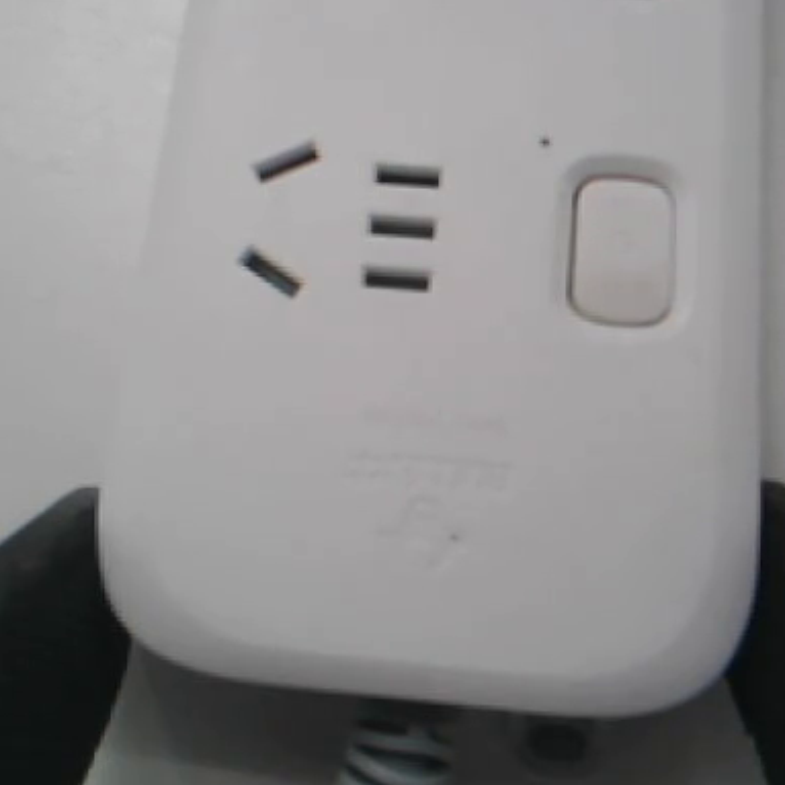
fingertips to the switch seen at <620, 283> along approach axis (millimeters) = 8
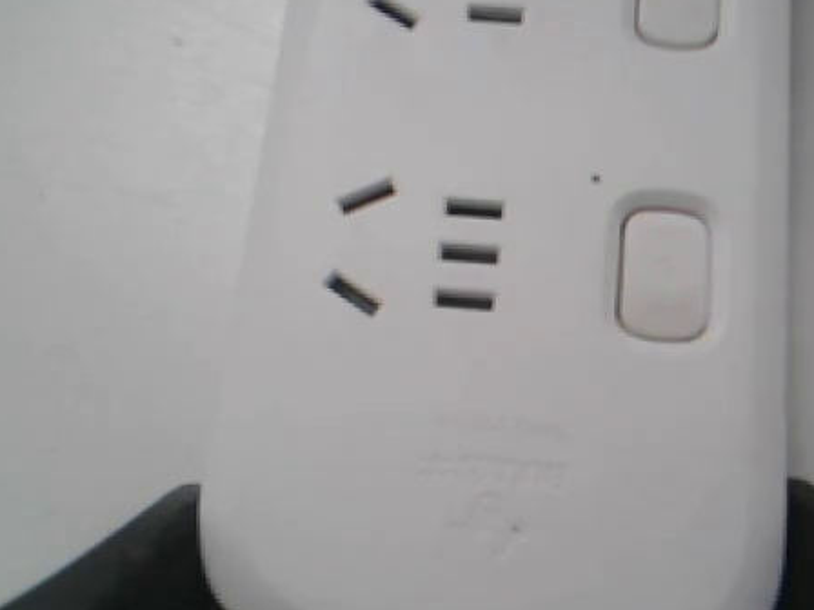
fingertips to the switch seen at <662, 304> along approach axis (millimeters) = 9
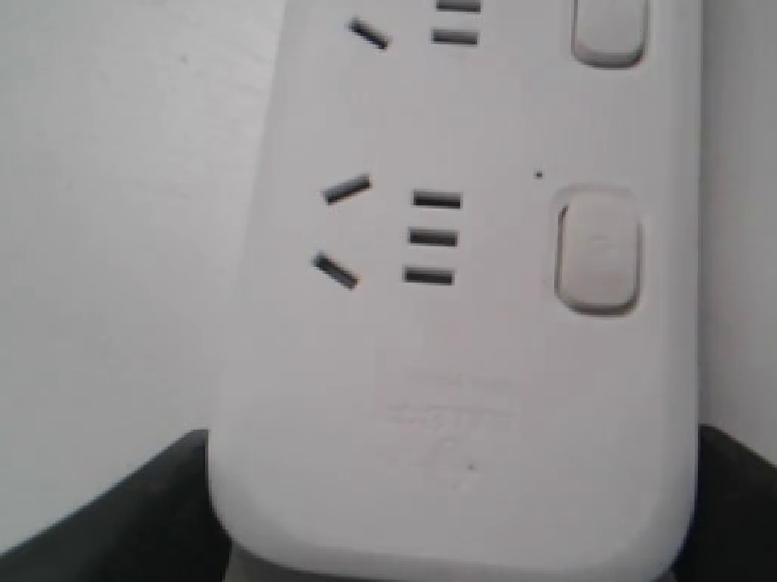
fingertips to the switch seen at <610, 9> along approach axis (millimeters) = 38
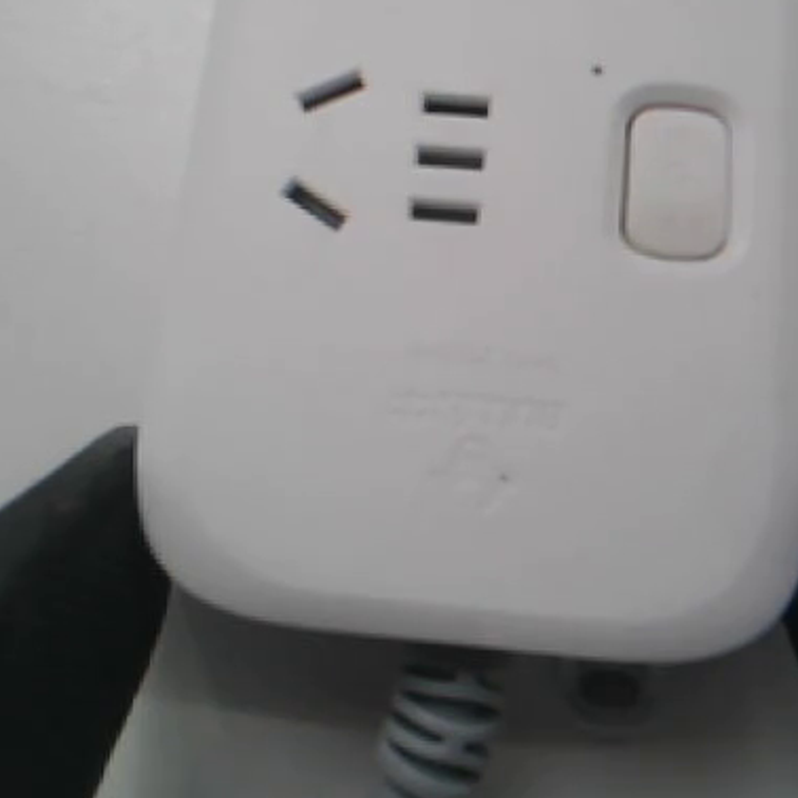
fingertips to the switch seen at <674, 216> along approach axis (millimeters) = 8
